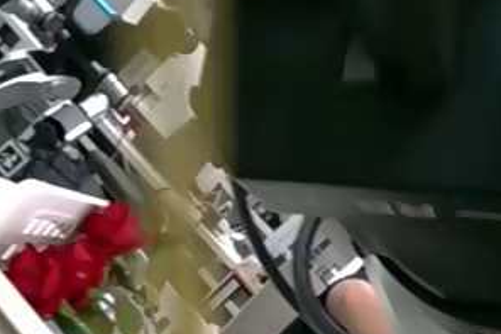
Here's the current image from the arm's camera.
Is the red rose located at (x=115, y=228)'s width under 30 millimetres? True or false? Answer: False.
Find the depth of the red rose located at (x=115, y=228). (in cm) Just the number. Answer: 82.3
